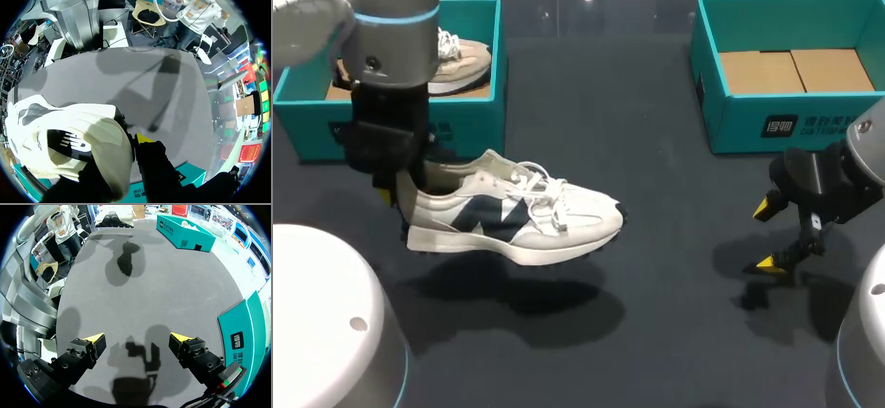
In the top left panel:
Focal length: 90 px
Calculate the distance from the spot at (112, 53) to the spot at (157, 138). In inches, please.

approx. 15.9 inches

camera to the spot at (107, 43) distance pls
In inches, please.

approx. 24.1 inches

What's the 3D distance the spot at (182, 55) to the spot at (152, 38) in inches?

approx. 54.3 inches

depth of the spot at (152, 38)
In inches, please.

approx. 56.0 inches

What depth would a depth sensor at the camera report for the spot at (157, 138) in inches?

approx. 12.5 inches

